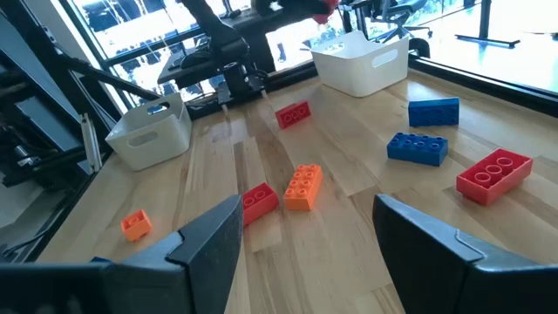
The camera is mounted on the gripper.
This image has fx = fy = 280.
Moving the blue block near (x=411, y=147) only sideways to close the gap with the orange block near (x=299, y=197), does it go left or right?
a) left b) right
a)
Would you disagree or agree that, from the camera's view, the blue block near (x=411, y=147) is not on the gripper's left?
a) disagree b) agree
b)
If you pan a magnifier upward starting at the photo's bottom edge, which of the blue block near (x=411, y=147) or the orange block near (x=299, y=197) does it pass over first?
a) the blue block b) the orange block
b)
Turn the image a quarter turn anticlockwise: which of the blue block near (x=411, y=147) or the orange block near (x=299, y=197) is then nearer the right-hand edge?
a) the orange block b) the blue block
a)
